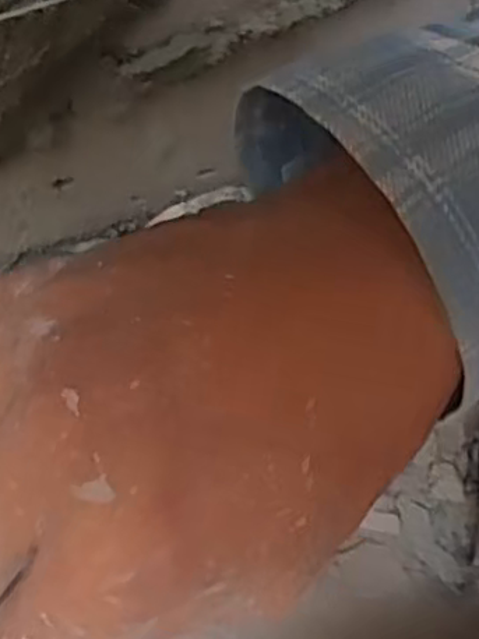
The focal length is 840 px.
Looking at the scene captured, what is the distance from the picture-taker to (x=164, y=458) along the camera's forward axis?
0.447 ft

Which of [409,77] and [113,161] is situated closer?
[409,77]

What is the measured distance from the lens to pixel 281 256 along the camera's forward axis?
16.2 centimetres

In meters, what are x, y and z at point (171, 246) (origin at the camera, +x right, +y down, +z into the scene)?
(-0.014, -0.015, 0.165)

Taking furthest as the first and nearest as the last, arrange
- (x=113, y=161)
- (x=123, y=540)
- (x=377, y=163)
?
(x=113, y=161) → (x=377, y=163) → (x=123, y=540)

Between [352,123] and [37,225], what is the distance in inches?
10.90

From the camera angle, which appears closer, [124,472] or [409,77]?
[124,472]

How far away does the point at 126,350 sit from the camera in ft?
0.47

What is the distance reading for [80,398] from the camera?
138 mm

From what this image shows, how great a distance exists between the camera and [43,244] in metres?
0.44

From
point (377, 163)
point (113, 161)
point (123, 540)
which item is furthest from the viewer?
point (113, 161)

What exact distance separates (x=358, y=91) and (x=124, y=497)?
9.3 centimetres

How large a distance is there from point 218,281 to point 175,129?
22.6 centimetres

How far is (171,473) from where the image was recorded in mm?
135

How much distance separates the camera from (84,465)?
134 millimetres

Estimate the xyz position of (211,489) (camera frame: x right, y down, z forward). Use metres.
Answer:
(-0.005, 0.027, 0.137)

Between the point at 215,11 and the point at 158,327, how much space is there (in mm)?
180

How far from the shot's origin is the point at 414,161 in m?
0.16

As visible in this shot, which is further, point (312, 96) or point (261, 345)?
point (312, 96)

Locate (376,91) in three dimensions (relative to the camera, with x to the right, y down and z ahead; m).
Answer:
(0.028, -0.047, 0.170)

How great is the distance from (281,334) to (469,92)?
0.07 m

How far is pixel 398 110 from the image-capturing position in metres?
0.17
